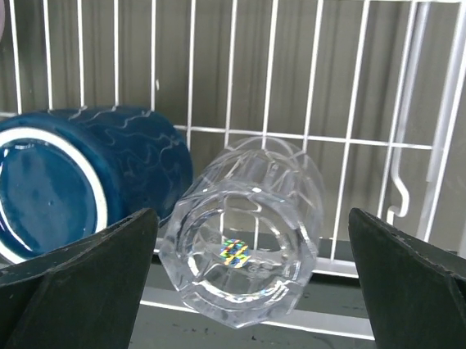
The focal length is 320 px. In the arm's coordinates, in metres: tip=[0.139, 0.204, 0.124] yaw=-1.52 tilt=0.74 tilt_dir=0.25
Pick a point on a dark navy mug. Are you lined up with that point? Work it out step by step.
Dark navy mug: at (84, 168)
Where the gripper would land if lowered straight down: (279, 176)
Error right in the picture ≈ -0.071 m
Error up in the picture ≈ 0.023 m
Picture right, in the arm's axes = (cos(yaw), sin(yaw)) = (cos(-1.52), sin(-1.52)) = (0.051, -0.999)
Picture up, in the arm's axes = (-sin(yaw), cos(yaw)) = (0.999, 0.051)
Move = error right × picture right + error up × picture up = -0.071 × (0.051, -0.999) + 0.023 × (0.999, 0.051) = (0.019, 0.072) m
New position = tip + move = (0.139, 0.204) + (0.019, 0.072) = (0.158, 0.276) m
Distance to move = √(0.019² + 0.072²) = 0.074 m
Lined up (within 0.02 m)? 0.074 ≥ 0.02, so no
